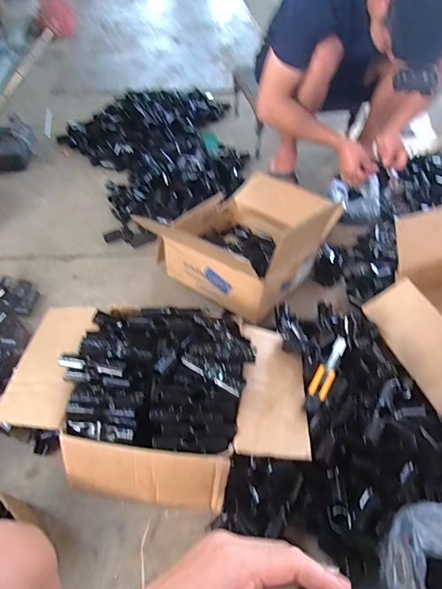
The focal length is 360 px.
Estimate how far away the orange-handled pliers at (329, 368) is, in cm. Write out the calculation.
Opposite edges: (343, 337), (312, 397)
Physical span across the view: about 14.0 cm
Span in the image = sqrt((343 - 312)^2 + (397 - 337)^2) = 68 px
Distance = focal length * physical span / span in the image = 360 * 14.0 / 68 = 74.1 cm
